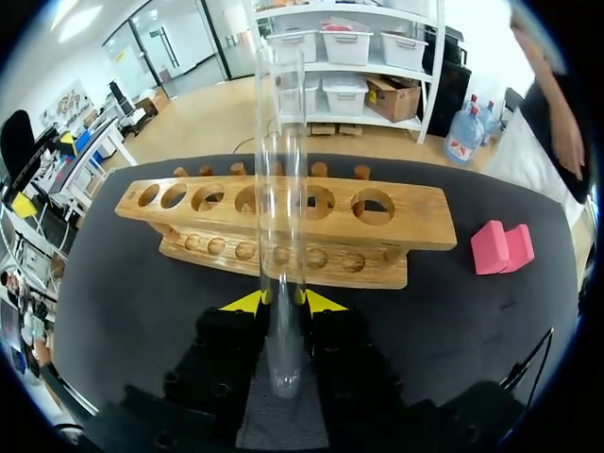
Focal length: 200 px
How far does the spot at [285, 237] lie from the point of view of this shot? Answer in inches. ~3.4 inches.
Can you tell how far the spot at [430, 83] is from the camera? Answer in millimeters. ~818 millimeters.
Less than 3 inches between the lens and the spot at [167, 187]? No.
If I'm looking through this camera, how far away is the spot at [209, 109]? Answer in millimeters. ~2128 millimeters.
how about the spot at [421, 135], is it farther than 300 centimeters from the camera No.
